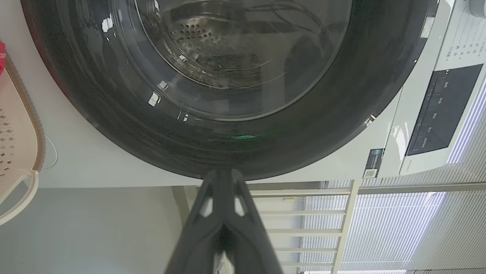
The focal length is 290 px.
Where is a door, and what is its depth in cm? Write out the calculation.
Position in the image: (397, 39)
Endpoints: (37, 49), (422, 49)
Span in the image = 422 − 37 = 385 px
Actual span ≈ 48.7 cm
Depth = focal length × actual span ÷ span in the image = 290 × 48.7 ÷ 385 = 36.7 cm
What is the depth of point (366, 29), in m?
0.358
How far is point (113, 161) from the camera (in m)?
0.508
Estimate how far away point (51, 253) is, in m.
0.725
